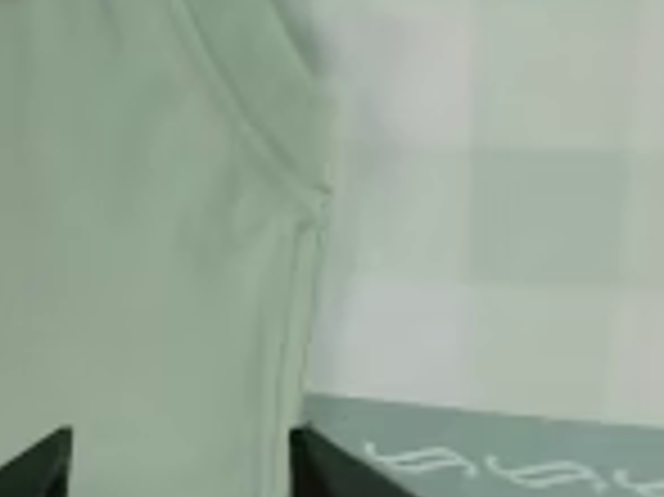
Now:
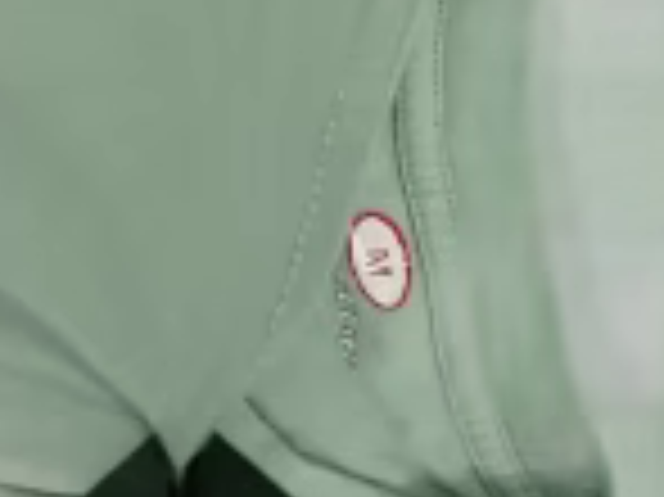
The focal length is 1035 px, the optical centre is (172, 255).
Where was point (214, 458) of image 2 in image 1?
on the gripper
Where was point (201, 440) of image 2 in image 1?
moved
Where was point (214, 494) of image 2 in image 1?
on the gripper
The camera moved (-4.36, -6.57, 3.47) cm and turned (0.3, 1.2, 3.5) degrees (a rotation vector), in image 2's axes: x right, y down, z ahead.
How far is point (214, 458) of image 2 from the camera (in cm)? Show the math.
Same point in image 1: it moves with the camera, so can't triangulate
Depth ≈ 17.7 cm
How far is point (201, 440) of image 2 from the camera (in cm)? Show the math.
Same point in image 1: it moved, so can't triangulate
Depth ≈ 19.0 cm
